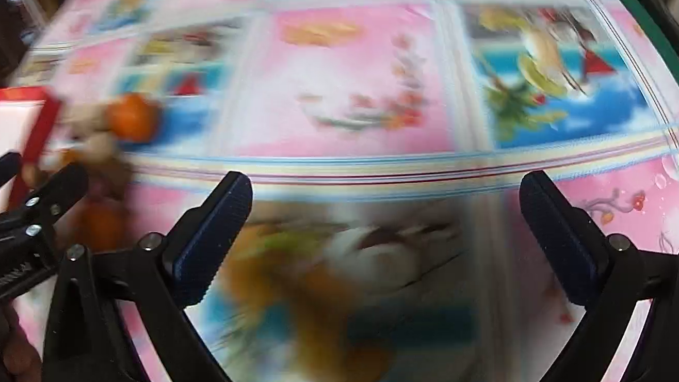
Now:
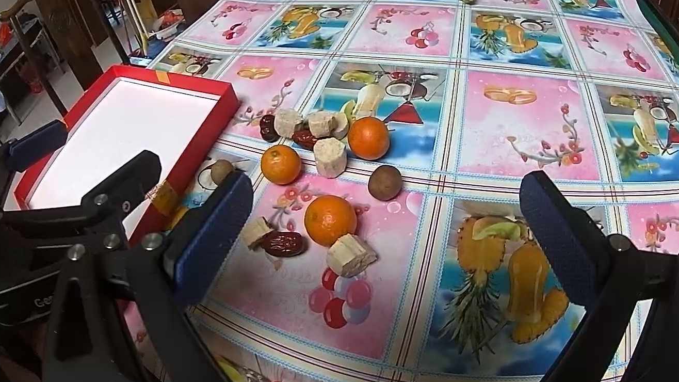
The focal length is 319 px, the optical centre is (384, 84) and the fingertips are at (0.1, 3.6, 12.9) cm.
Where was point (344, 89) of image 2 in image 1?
[141, 65]
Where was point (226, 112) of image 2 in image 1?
[48, 118]
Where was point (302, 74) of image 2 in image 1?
[113, 57]
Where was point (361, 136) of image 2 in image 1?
[118, 121]
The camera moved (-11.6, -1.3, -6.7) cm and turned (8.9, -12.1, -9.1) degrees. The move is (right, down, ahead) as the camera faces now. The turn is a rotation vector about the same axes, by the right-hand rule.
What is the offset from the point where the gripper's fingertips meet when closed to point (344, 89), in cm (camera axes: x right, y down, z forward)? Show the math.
In image 1: (141, 65)
Lens distortion: too large to triangulate
Depth by eye ≈ 32.7 cm
Right of the camera = (x - centre x) · depth / focal length = (344 - 384) · 32.7 / 319 = -4.1 cm
Down from the camera = (y - centre y) · depth / focal length = (89 - 84) · 32.7 / 319 = 0.5 cm
Offset = (right, down, depth) - fingertips = (-4.1, 0.5, 32.7) - (0.1, 3.6, 12.9) = (-4.2, -3.1, 19.8) cm
Between the fingers? no
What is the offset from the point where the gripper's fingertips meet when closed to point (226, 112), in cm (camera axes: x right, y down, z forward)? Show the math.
In image 1: (48, 118)
Lens distortion: too large to triangulate
Depth by eye ≈ 29.5 cm
Right of the camera ≈ -16.1 cm
Down from the camera ≈ 2.9 cm
Offset = (right, down, depth) - fingertips = (-16.1, 2.9, 29.5) - (0.1, 3.6, 12.9) = (-16.2, -0.7, 16.6) cm
Between the fingers? no
